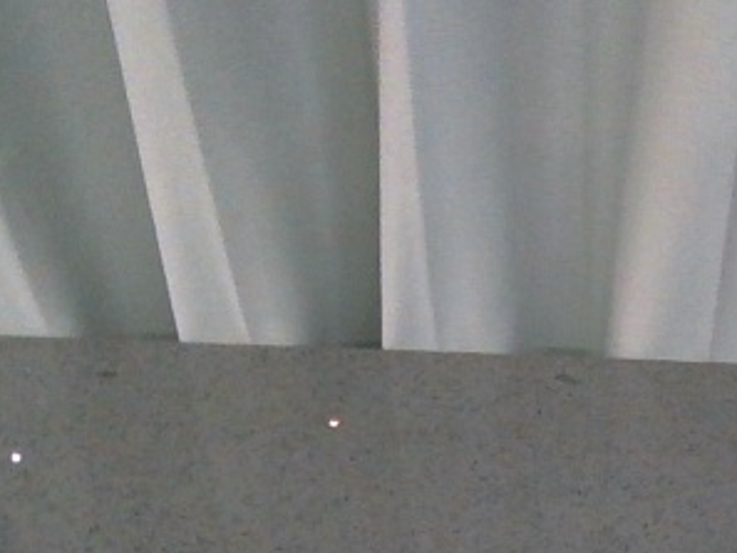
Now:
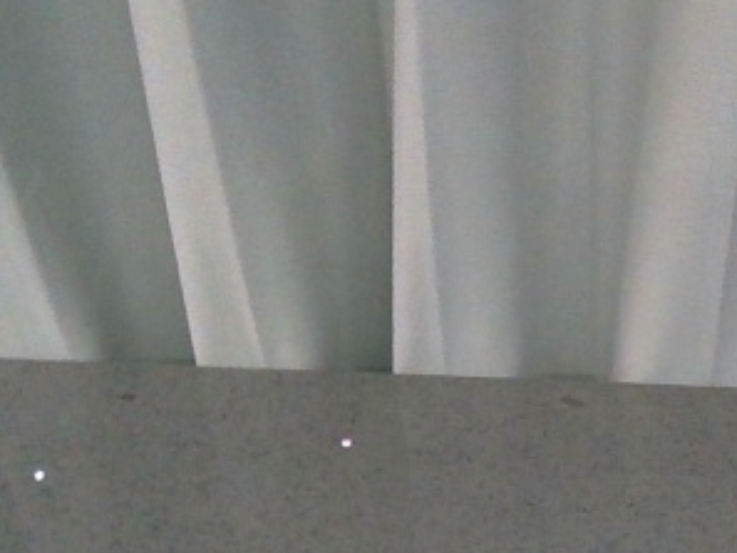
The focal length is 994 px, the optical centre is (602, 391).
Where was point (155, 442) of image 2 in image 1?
[136, 422]
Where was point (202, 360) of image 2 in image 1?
[184, 336]
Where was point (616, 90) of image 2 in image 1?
[611, 56]
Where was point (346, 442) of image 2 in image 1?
[333, 422]
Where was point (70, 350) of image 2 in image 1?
[48, 326]
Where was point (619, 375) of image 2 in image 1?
[614, 351]
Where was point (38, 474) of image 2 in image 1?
[15, 456]
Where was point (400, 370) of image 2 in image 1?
[389, 346]
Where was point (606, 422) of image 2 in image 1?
[601, 400]
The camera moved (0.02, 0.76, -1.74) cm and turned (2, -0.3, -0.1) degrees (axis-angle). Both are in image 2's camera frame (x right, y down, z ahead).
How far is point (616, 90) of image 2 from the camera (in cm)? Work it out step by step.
Same point in image 1: (611, 56)
Lens distortion: small
With the camera's turn undone = (611, 56) rotated by (-2, 0.3, 0.1) degrees = (617, 94)
Parallax in y = 94 - 90 = 4 px, too small to triangulate
Depth by eye: about 57.8 cm
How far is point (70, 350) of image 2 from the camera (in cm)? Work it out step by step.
Same point in image 1: (48, 326)
Lens distortion: small
With the camera's turn undone = (48, 326) rotated by (-2, 0.3, 0.1) degrees = (56, 360)
Parallax in x = 56 - 70 = -14 px
Pixels from centre = 56 - 602 = -546 px
Depth = (focal length * move right - pixels from centre * move ahead) / parallax = (994 * 0.02 - (-546) * (-1.74)) / (-14) = (19.88 - 950.04) / (-14) = -930.16 / (-14) = 66.4 cm
